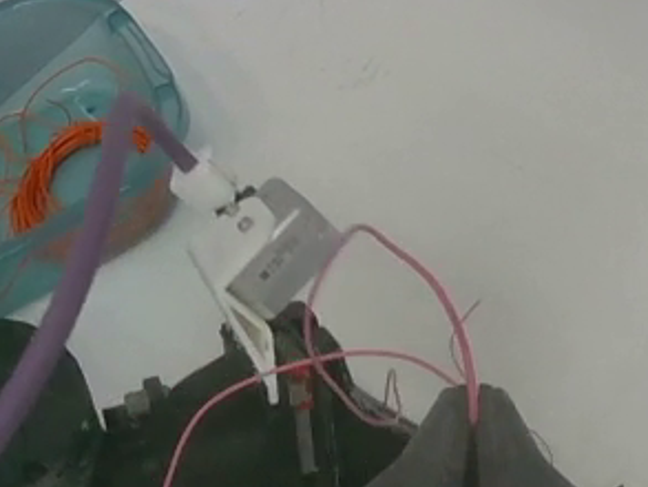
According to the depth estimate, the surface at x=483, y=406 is 13.0 cm from the camera.
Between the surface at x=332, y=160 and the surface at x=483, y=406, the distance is 58.3 cm.
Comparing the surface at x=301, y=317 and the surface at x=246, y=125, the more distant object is the surface at x=246, y=125.
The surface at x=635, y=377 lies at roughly 53.9 cm from the camera.
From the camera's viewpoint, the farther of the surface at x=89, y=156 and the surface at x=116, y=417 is the surface at x=89, y=156.
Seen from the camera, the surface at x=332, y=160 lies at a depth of 70.6 cm.
